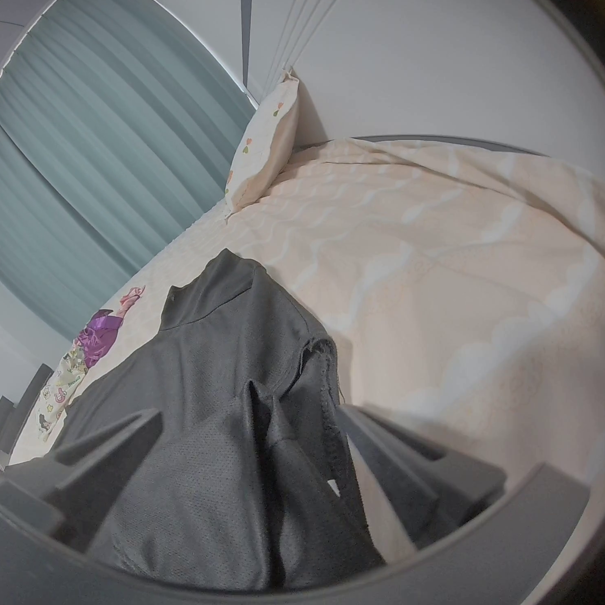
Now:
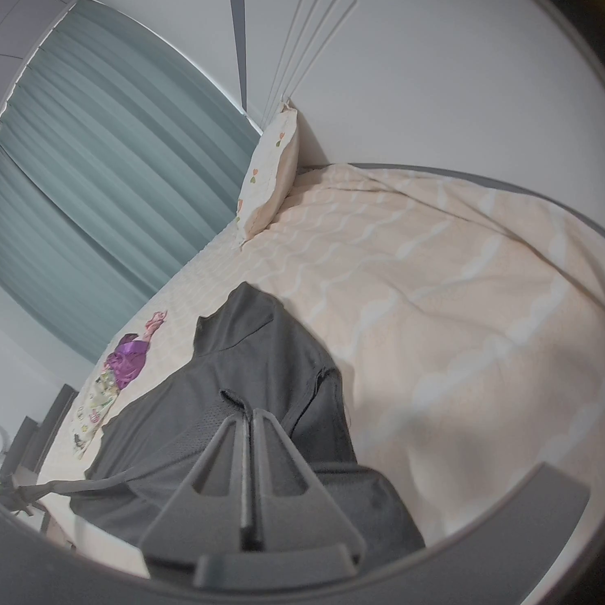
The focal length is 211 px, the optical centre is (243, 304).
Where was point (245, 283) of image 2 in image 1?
[225, 250]
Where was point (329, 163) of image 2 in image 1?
[328, 139]
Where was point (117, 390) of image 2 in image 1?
[86, 369]
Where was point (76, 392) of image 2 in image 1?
[52, 371]
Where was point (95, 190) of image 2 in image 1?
[83, 161]
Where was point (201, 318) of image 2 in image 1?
[173, 288]
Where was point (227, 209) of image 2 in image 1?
[218, 189]
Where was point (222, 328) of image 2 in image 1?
[195, 299]
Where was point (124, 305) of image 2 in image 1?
[107, 283]
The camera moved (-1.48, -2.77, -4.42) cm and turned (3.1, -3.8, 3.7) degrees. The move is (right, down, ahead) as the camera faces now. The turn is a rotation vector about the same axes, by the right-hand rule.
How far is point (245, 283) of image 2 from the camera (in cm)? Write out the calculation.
Match in image 1: (225, 250)
Lens distortion: small
With the camera's turn undone = (225, 250) rotated by (-3.1, 3.8, -3.7) degrees = (236, 263)
Shift in y = 263 - 283 = -20 px
Pixels from centre = 263 - 304 = -41 px
Depth = (focal length · move down - pixels from centre · move ahead) / shift = (211 · (-2.77) - (-41) · (-4.42)) / (-20) = (-584.47 - 181.22) / (-20) = -765.69 / (-20) = 38.3 cm
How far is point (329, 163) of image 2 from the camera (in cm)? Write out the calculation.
Match in image 1: (328, 139)
Lens distortion: too large to triangulate
Estimated depth ≈ 51.9 cm
